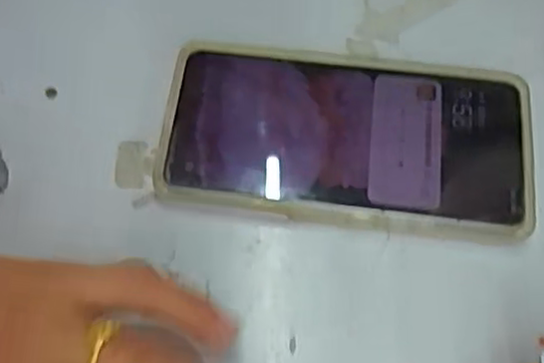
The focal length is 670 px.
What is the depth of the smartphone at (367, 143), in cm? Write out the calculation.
Edge pixels: (164, 121), (534, 162)
Actual size across the line of sight ~ 17.3 cm
Size in pixels = sqrt((534 - 164)**2 + (162 - 121)**2) = 372 px
Depth = focal length * actual size / size in pixels = 670 * 17.3 / 372 = 31.2 cm
